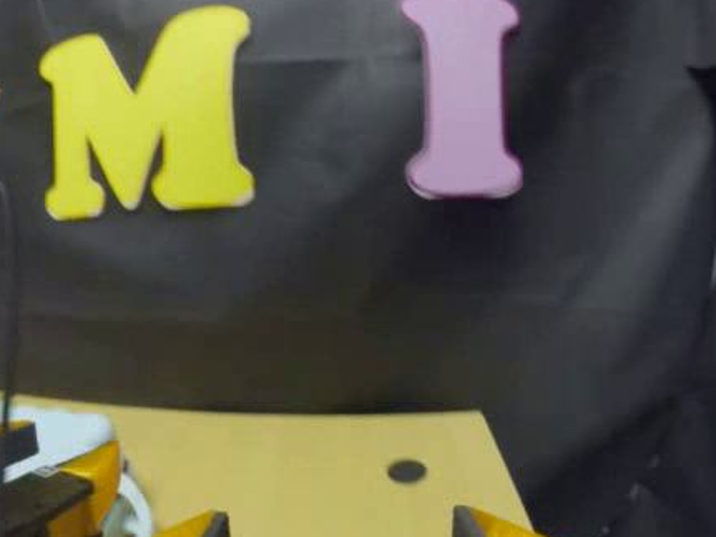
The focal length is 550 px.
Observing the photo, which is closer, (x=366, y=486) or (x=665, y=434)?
(x=366, y=486)

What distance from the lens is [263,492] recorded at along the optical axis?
654 millimetres

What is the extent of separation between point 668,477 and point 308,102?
39.05 inches

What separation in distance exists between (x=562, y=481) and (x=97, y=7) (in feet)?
4.088

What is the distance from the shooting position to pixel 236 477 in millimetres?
686

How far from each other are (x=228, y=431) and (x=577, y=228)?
652mm

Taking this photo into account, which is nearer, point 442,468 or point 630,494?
point 442,468

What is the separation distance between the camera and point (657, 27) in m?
0.725

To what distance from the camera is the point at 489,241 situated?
0.798 m

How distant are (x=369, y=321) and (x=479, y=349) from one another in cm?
18.3

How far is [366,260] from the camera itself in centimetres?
80.1

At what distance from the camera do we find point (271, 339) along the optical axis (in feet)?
2.744

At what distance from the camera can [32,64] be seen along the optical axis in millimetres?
734

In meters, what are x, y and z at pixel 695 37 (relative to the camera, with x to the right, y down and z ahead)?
(0.574, -0.474, 0.730)

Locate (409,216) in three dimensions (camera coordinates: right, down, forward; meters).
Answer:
(0.075, -0.086, 0.786)

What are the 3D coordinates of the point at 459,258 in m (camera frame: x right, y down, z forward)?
(0.151, -0.020, 0.804)

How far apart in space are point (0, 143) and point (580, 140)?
0.928 m

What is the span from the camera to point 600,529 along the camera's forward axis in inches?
37.93

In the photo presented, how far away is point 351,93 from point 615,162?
1.355ft

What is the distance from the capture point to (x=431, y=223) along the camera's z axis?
2.588 ft
